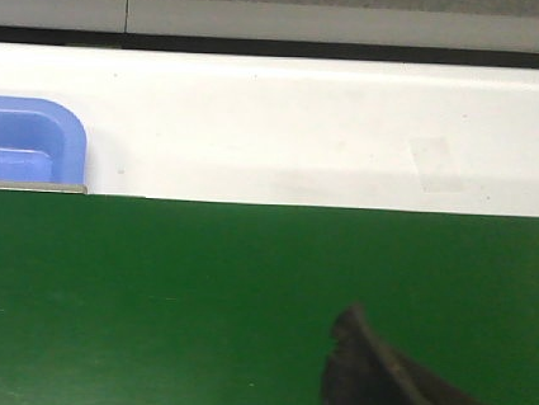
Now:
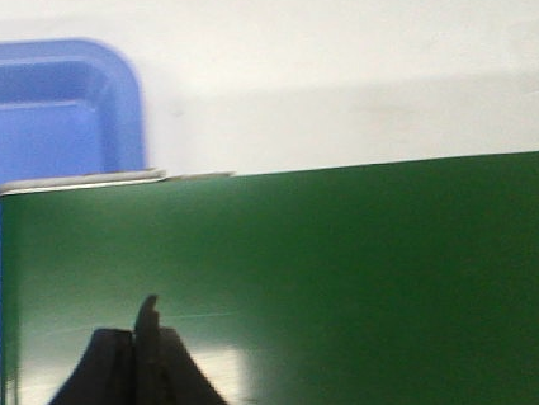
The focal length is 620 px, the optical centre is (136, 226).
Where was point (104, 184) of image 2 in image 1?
[35, 190]
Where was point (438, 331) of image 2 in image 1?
[305, 344]
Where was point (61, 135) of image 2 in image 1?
[18, 175]
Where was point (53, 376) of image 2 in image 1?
out of view
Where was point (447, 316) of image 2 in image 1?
[314, 332]
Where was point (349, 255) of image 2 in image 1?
[234, 272]
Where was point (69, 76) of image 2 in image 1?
[31, 127]
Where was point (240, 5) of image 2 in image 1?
[185, 99]
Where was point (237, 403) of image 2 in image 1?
hidden
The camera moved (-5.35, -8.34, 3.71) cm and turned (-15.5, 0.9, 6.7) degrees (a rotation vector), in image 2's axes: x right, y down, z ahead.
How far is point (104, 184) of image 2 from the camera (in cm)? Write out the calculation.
Same point in image 1: (35, 190)
Lens distortion: small
Without the rotation = (35, 190) rotated by (15.5, -0.9, -6.7) degrees = (6, 28)
Disparity in y = 28 - 184 = -156 px
Pixels from centre = 28 - 226 = -198 px
Depth = (focal length * move down - pixels from centre * move ahead) / disparity = (620 * (-8.34) - (-198) * 3.71) / (-156) = (-5170.8 - (-734.58)) / (-156) = -4436.22 / (-156) = 28.4 cm
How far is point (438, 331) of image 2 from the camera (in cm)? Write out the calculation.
Same point in image 1: (305, 344)
Lens distortion: small
Without the rotation = (305, 344) rotated by (15.5, -0.9, -6.7) degrees = (296, 155)
Disparity in y = 155 - 331 = -176 px
Pixels from centre = 155 - 226 = -71 px
Depth = (focal length * move down - pixels from centre * move ahead) / disparity = (620 * (-8.34) - (-71) * 3.71) / (-176) = (-5170.8 - (-263.41)) / (-176) = -4907.39 / (-176) = 27.9 cm
